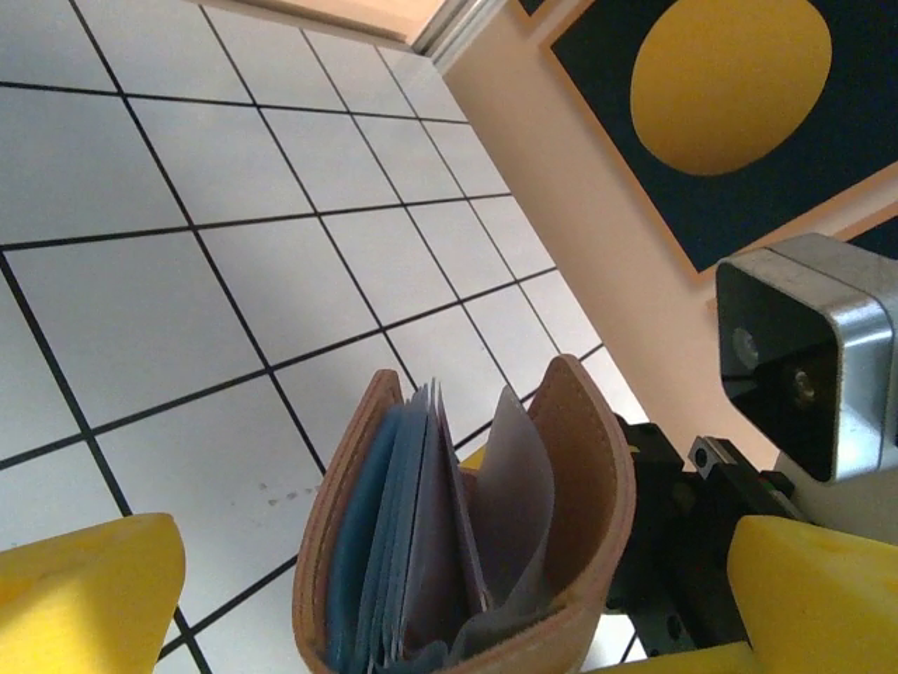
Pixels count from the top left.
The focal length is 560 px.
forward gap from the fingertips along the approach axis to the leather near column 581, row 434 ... 20 mm.
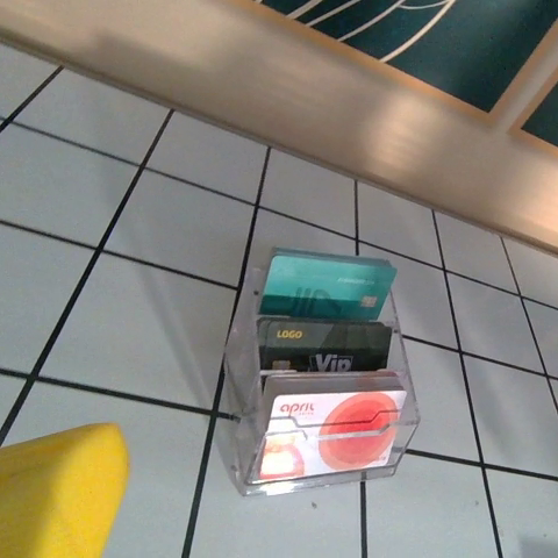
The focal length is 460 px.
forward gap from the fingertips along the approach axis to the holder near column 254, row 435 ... 112 mm.
